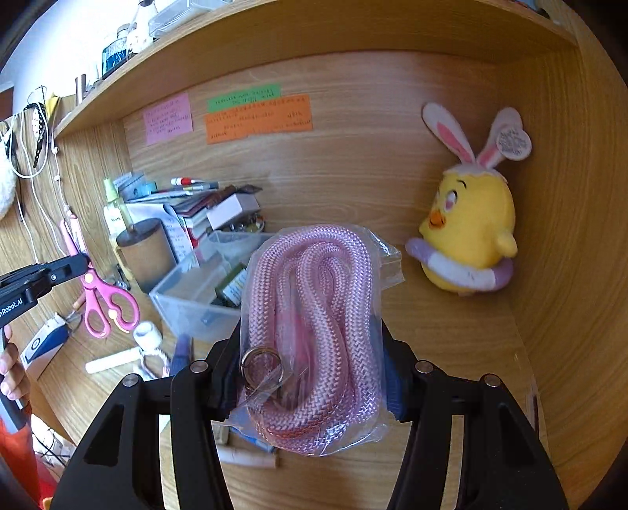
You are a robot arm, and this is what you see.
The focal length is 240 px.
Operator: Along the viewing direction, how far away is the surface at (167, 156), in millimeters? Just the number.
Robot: 434
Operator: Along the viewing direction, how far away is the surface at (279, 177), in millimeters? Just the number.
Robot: 415
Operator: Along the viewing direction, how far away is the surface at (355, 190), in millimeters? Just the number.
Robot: 396
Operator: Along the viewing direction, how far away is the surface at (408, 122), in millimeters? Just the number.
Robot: 309
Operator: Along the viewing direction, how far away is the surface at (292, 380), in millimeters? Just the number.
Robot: 85
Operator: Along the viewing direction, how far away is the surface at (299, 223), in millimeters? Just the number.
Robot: 452
